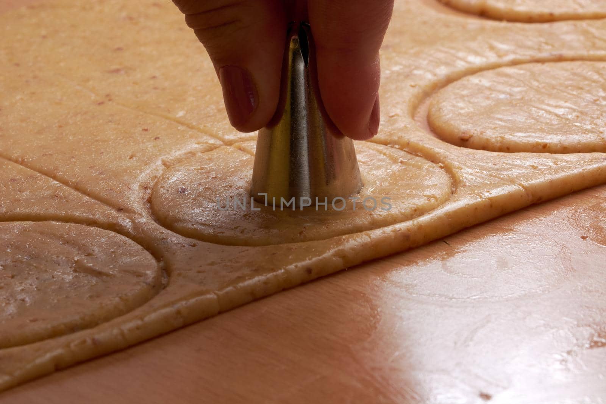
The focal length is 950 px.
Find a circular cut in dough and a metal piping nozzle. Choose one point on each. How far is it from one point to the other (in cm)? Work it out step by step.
Circular cut in dough: pixel (287, 225), depth ≈ 17.1 cm
Metal piping nozzle: pixel (303, 137), depth ≈ 17.2 cm
Gap in the image plane ≈ 1.6 cm
Depth gap = 17.2 − 17.1 = 0.1 cm
Straight-line distance = √(gap in the image plane² + depth gap²) = √(1.6² + 0.1²) = 1.6 cm
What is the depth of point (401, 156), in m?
0.20
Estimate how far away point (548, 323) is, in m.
0.15
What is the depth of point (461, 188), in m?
0.18
